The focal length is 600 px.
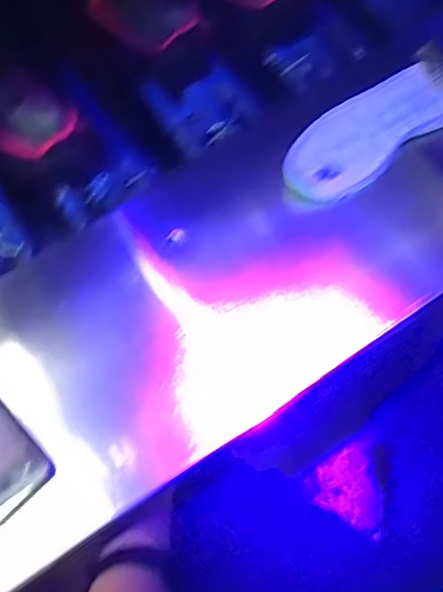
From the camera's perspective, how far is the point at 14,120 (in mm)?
570

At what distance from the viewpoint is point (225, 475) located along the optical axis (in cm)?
69.0

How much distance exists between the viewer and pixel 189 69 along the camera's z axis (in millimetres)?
655

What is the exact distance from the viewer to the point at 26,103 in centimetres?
57.4

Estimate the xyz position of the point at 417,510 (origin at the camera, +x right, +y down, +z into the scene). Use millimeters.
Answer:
(208, 227, 642)

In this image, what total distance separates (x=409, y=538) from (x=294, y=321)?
26.0 centimetres

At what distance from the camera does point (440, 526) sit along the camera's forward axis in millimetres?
631

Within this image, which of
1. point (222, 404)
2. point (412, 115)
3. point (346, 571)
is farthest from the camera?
point (222, 404)

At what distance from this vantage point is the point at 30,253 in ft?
2.048

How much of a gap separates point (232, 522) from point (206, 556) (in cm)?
4.5

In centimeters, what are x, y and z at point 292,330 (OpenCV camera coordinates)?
(8.3, 4.0, 69.8)

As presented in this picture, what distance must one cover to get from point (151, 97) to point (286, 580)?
1.802ft

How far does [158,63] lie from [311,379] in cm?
39.1

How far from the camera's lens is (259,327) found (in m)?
0.711

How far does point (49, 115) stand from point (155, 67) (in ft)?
0.503

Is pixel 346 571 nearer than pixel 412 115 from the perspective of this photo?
No

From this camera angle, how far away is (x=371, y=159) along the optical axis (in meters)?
0.569

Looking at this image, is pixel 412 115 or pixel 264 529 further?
pixel 264 529

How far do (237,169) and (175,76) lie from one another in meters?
0.142

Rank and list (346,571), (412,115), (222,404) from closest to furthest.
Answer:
(412,115) < (346,571) < (222,404)

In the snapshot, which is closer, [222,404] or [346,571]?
[346,571]

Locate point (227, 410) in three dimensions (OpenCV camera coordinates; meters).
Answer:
(0.008, 0.136, 0.723)

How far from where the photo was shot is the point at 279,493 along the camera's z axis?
0.693m
